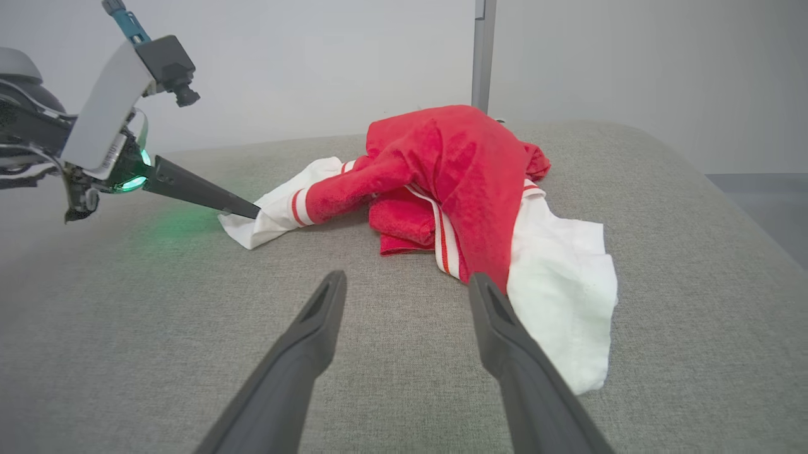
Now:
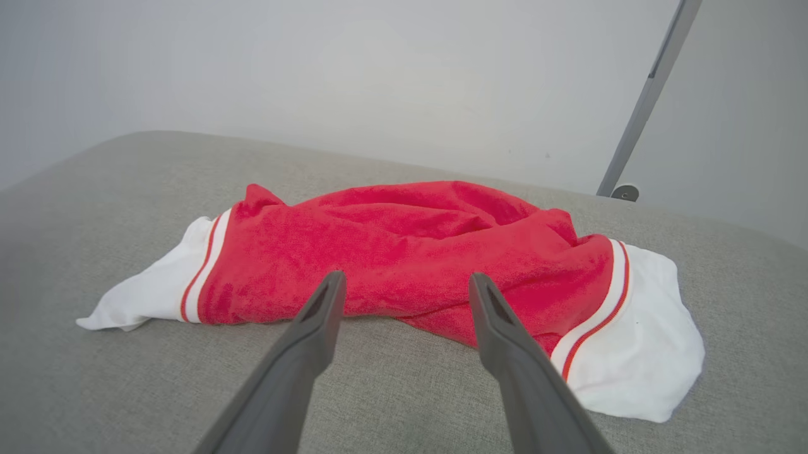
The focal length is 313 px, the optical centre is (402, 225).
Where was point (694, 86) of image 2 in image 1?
[516, 17]
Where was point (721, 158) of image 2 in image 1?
[558, 74]
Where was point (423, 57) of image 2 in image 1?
[282, 40]
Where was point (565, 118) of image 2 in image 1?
[426, 69]
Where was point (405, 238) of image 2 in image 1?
moved
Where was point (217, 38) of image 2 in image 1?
[66, 65]
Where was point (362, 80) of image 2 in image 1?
[230, 74]
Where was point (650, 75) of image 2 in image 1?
[481, 18]
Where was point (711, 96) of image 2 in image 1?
[532, 22]
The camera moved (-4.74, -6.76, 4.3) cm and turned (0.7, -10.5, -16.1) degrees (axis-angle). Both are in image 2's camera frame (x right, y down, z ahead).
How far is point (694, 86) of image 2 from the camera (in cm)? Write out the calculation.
Same point in image 1: (516, 17)
Lens distortion: too large to triangulate
Depth by eye: about 43.8 cm
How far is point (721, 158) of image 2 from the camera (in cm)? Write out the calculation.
Same point in image 1: (558, 74)
Lens distortion: too large to triangulate
Depth by eye: about 48.7 cm
